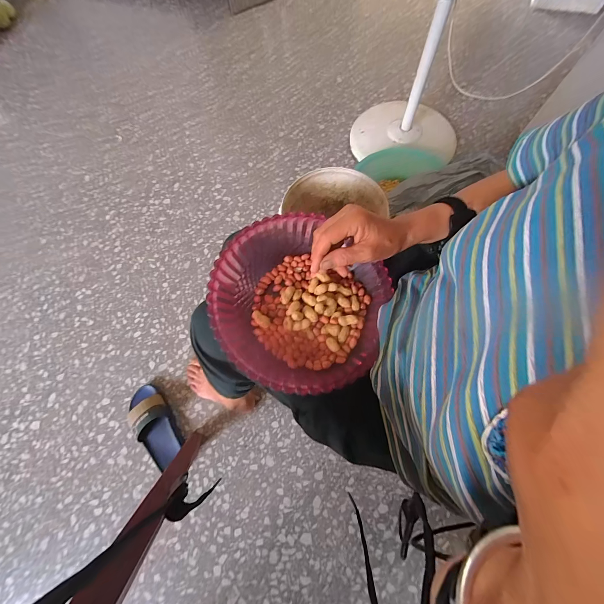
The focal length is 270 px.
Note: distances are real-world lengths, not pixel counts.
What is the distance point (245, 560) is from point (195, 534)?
13.3 centimetres

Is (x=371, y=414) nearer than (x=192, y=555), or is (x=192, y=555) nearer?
(x=371, y=414)

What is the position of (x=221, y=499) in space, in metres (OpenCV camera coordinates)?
(-0.199, 0.487, 0.663)

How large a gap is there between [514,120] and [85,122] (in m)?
1.878

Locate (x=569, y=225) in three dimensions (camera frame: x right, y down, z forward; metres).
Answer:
(0.196, -0.056, 0.197)

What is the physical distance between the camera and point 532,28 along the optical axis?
53.35 inches

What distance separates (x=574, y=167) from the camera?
0.213 metres

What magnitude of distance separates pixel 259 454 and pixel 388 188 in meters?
0.958

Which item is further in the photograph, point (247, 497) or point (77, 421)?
point (77, 421)

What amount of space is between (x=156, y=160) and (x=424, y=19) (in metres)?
1.552

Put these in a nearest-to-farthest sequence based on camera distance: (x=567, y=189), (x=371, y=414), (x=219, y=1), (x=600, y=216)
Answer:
(x=600, y=216)
(x=567, y=189)
(x=371, y=414)
(x=219, y=1)

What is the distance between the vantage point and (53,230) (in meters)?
1.002

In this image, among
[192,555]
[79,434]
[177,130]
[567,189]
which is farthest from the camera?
[177,130]

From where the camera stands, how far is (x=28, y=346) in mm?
838

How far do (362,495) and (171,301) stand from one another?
0.767m

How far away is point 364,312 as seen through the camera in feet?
1.229

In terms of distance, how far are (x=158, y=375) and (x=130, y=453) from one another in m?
0.202

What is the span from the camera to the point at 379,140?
1.062m

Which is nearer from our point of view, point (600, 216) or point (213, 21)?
point (600, 216)

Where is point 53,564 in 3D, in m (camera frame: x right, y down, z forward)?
(-0.592, 0.625, 0.639)

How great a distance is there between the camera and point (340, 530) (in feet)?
2.064

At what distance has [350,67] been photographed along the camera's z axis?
130.4cm

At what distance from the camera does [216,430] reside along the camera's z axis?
0.725m
